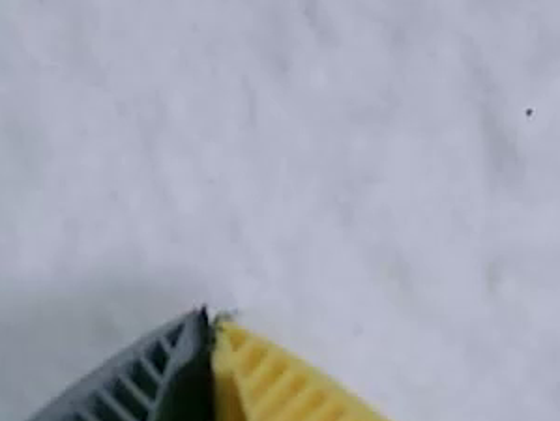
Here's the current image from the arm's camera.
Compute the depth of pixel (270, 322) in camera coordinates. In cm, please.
It's roughly 14.2 cm from the lens.

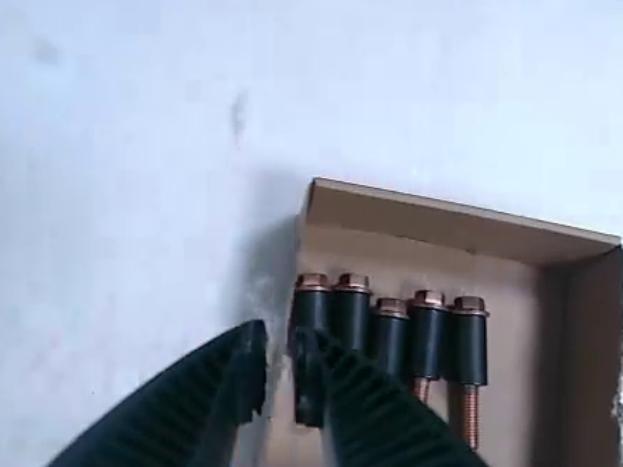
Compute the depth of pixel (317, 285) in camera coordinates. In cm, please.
It's roughly 30.0 cm from the lens.

